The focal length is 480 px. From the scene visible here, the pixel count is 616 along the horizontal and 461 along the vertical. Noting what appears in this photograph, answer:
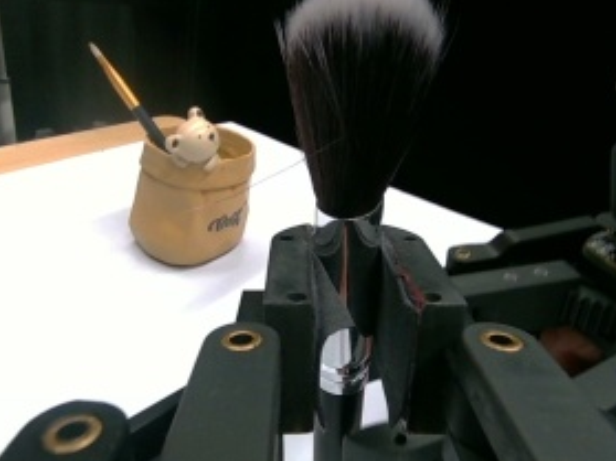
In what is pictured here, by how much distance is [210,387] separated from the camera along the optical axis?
0.195ft

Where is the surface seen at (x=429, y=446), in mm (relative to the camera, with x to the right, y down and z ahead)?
(26, 46, 100)

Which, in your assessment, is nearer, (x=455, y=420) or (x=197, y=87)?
(x=455, y=420)

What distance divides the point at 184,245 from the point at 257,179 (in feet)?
0.58

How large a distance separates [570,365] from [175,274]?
24.2 centimetres

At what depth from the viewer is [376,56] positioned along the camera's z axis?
0.243 ft

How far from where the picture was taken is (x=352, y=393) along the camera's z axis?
0.09 m

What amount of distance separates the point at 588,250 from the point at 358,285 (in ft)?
0.36

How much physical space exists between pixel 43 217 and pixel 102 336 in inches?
5.53

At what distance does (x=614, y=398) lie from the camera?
11.2 centimetres

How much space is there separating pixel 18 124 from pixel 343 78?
1.91 metres

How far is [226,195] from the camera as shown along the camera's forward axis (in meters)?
0.32

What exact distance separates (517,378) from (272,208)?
1.224 feet

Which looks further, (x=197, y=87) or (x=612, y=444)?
(x=197, y=87)

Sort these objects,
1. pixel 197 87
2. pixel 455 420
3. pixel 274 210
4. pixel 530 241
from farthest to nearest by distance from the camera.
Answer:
1. pixel 197 87
2. pixel 274 210
3. pixel 530 241
4. pixel 455 420

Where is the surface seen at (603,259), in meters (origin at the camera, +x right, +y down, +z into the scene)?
(0.095, 0.009, 0.155)

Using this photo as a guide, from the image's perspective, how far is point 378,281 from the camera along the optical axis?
3.63 inches

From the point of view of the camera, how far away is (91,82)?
1.78 m

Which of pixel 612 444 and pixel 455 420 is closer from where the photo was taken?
pixel 612 444

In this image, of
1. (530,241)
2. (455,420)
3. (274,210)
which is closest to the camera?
(455,420)

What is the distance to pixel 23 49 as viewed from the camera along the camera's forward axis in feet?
5.07

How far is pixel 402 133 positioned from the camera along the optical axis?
8.1cm

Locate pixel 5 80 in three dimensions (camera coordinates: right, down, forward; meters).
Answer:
(-0.953, -0.473, 1.490)
